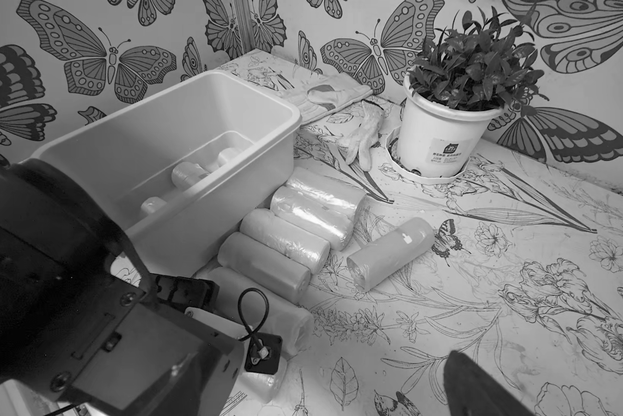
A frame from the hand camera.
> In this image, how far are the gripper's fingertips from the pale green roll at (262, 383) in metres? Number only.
0.218
